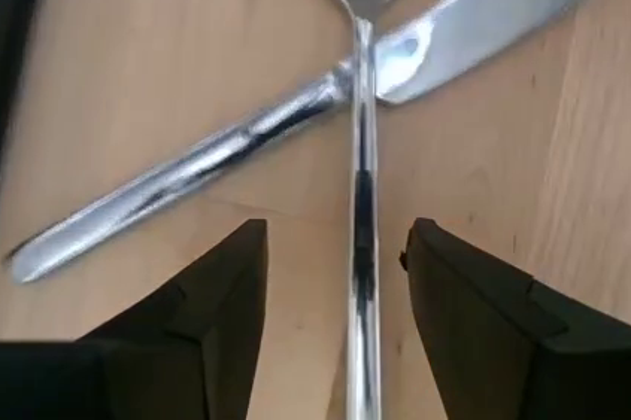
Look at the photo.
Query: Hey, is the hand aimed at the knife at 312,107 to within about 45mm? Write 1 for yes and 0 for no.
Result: 1
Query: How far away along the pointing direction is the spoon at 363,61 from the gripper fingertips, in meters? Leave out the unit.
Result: 0.044
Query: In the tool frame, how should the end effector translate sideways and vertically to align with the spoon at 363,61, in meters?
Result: right: 0.008; up: 0.034
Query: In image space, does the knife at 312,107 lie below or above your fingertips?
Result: above
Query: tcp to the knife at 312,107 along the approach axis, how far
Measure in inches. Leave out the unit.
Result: 1.6
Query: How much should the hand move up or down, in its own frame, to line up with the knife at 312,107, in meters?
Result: up: 0.021
